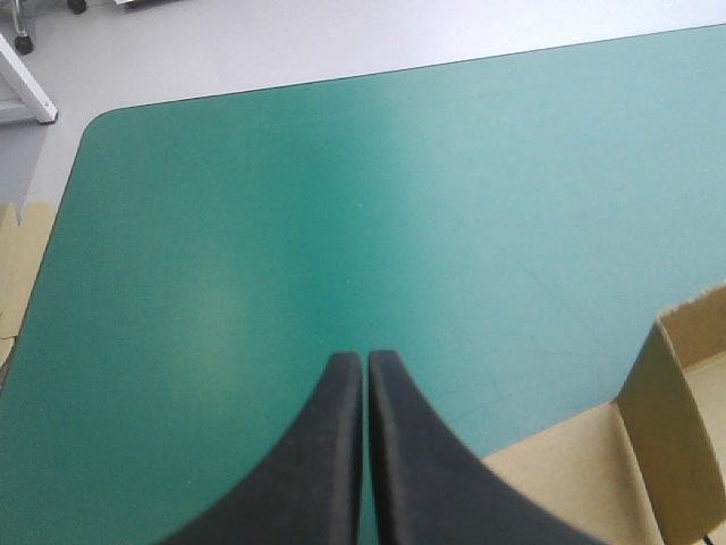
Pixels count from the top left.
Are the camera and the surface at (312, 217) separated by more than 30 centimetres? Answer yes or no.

Yes.

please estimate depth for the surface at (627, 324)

Looking through the camera, the surface at (627, 324) is about 34.1 centimetres away.

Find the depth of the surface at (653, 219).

The surface at (653, 219) has a depth from the camera of 37.4 centimetres.

